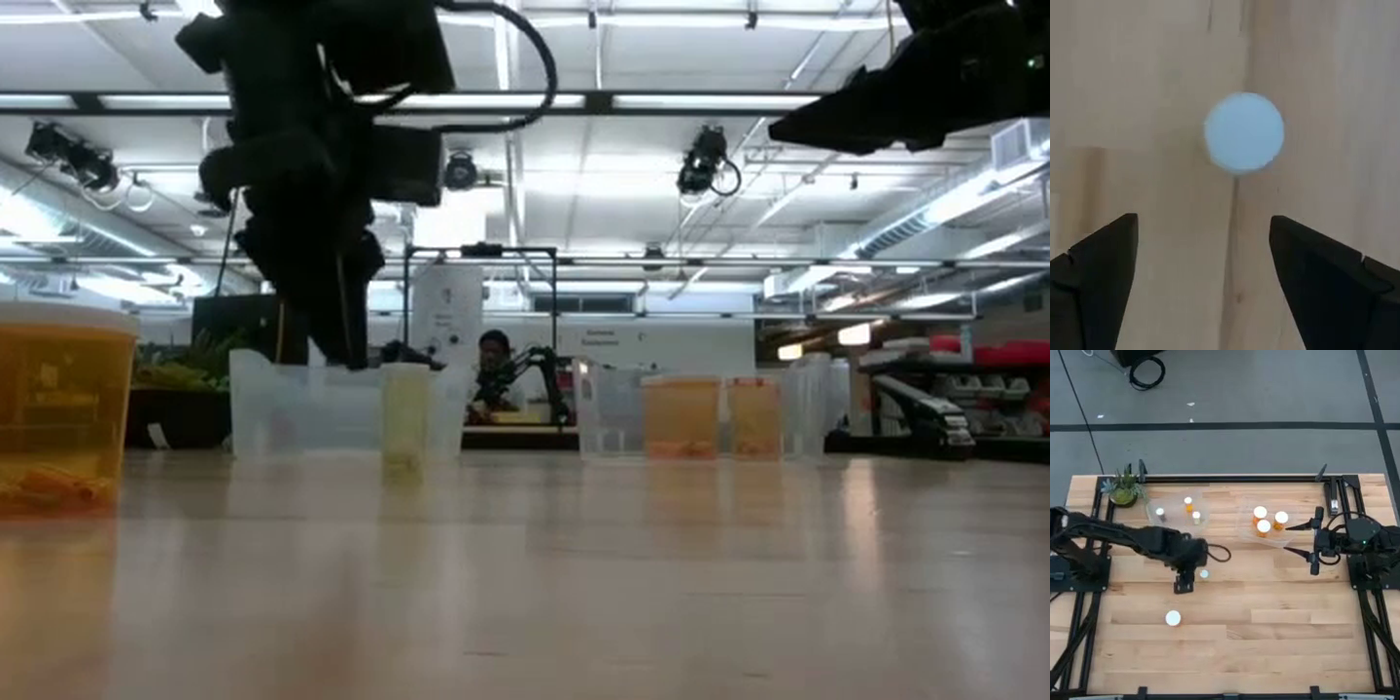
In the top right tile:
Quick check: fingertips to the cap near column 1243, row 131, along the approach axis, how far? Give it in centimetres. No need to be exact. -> Looks like 1 cm.
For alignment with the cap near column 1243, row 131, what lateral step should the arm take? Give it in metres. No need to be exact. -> From here, 0.01 m to the right.
